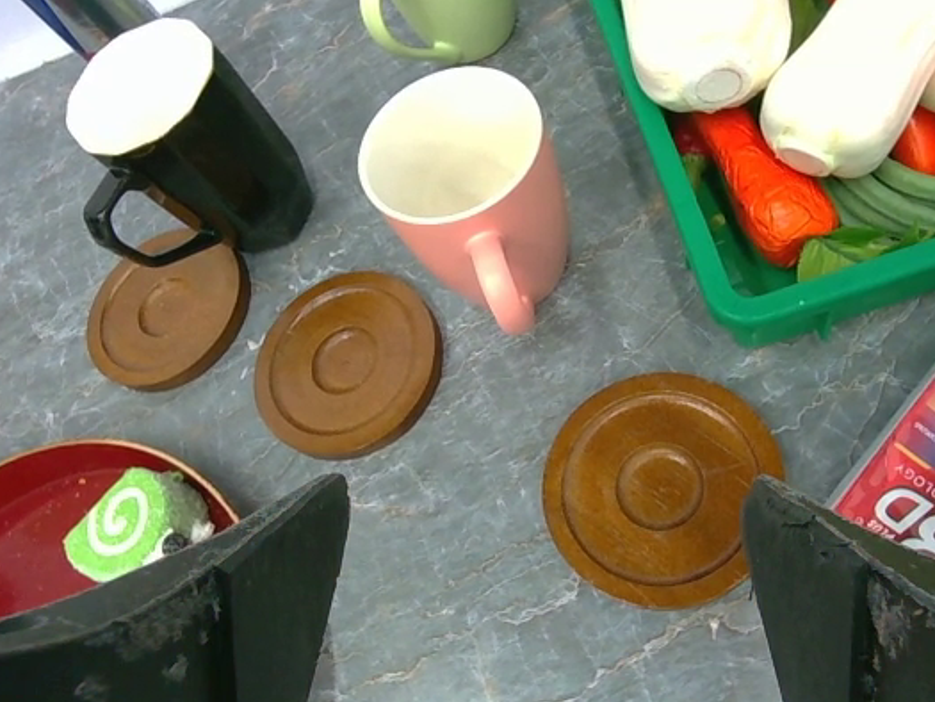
fingers to the black mug @ (159, 107) forward along the gripper's pointing direction	0.247 m.
the pink mug @ (460, 173) from gripper fingertips	0.234 m.
the wooden coaster @ (654, 464) offset left or right of the jaws	0.051 m right.
fingertips → the pale green mug @ (465, 18)	0.369 m.
the black mug @ (159, 107) lateral offset from the jaws	0.184 m left.
